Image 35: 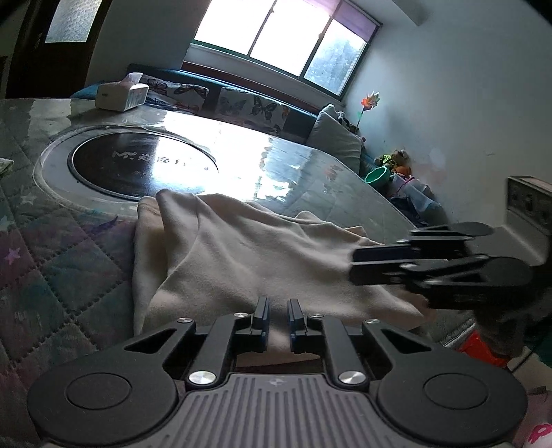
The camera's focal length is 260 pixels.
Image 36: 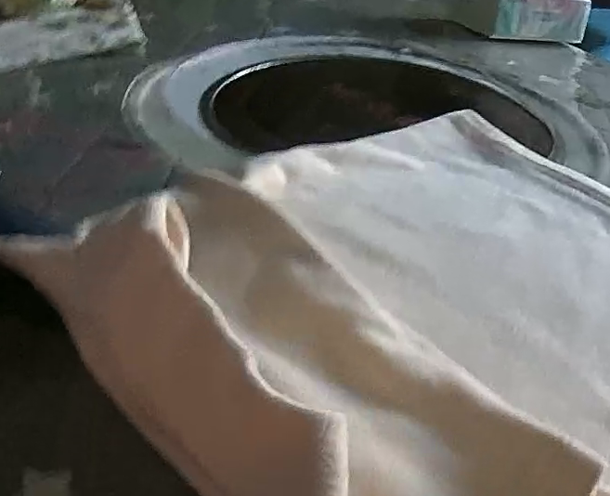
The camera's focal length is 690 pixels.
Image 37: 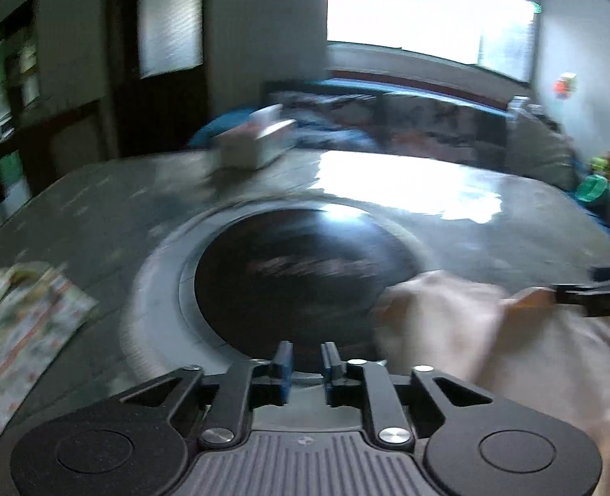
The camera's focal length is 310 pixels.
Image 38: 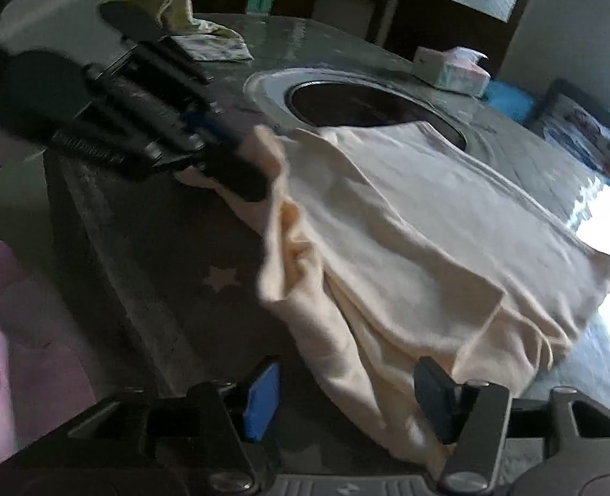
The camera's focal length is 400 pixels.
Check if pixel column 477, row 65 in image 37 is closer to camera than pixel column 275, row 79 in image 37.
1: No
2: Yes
1
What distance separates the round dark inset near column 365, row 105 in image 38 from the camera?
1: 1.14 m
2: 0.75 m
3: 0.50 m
3
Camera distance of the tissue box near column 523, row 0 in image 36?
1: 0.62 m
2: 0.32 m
1
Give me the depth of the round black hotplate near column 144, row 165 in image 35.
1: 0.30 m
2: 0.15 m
1
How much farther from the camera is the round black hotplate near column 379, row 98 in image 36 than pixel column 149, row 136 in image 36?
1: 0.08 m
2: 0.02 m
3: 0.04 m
1
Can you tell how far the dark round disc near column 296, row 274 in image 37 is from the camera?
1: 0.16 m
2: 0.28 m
2
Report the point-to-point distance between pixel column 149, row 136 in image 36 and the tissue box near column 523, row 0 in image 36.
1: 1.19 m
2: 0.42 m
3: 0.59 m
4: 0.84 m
2
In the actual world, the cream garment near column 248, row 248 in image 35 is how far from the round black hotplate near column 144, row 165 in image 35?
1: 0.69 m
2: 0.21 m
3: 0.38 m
2
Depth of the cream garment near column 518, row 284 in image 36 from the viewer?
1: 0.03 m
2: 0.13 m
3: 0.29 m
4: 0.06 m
3
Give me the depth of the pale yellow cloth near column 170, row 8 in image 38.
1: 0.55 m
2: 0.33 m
1
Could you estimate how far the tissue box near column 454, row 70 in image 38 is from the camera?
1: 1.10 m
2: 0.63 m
2
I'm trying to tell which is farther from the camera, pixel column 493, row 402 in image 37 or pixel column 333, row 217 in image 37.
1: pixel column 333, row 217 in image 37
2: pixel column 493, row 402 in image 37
1
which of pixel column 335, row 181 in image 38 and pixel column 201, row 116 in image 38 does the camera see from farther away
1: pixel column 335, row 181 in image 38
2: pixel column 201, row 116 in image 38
1
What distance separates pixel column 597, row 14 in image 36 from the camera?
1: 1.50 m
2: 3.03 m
1
